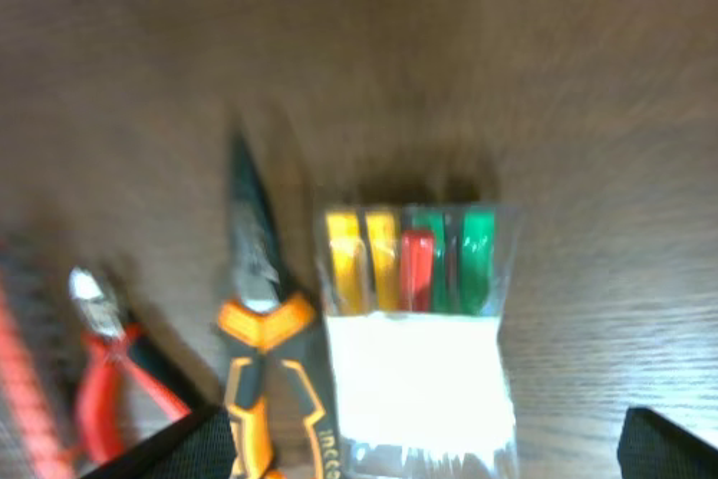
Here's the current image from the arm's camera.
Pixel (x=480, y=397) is 3.7 centimetres above the work surface.
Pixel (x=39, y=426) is 2.1 centimetres above the work surface.
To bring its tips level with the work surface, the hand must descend 9.3 centimetres.
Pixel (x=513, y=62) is 0.0 centimetres above the work surface.
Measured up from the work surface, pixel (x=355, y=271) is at 1.5 centimetres.
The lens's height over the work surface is 17.1 centimetres.
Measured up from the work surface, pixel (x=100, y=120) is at 0.0 centimetres.
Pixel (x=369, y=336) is 3.2 centimetres above the work surface.
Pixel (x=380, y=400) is 3.4 centimetres above the work surface.
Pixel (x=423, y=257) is 1.9 centimetres above the work surface.
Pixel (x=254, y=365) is 1.9 centimetres above the work surface.
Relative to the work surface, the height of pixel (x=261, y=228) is 1.5 centimetres.
